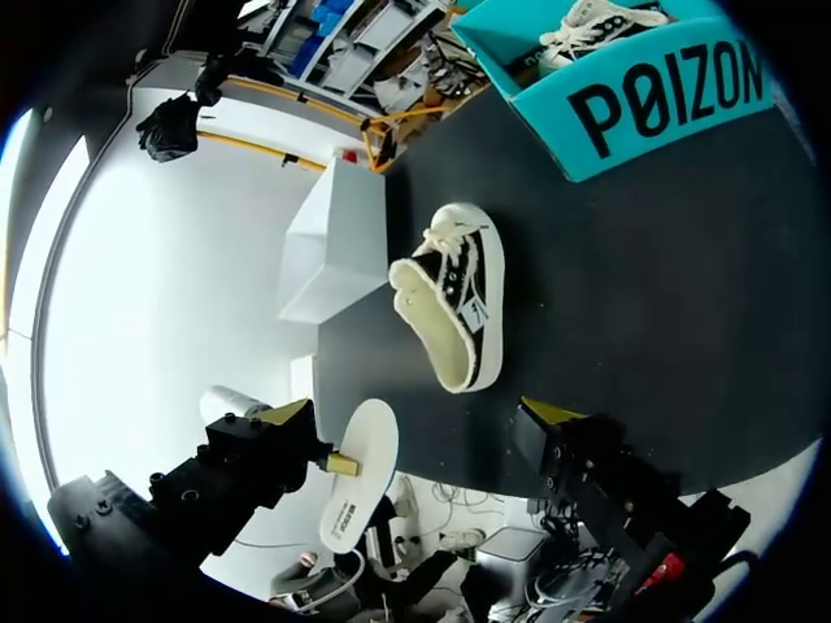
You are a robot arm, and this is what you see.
Question: Okay, and how long is the shoe at pixel column 455, row 305? No need to be exact.
Answer: 0.24 m

Question: How broad is the shoe at pixel column 455, row 305? No need to be exact.
Answer: 0.14 m

Question: Which is nearer to the camera, would you say: the white box at pixel column 339, row 239 or the insole at pixel column 357, row 487?
Answer: the insole

Question: distance camera the shoe at pixel column 455, row 305
No need to be exact.
Answer: 0.30 m

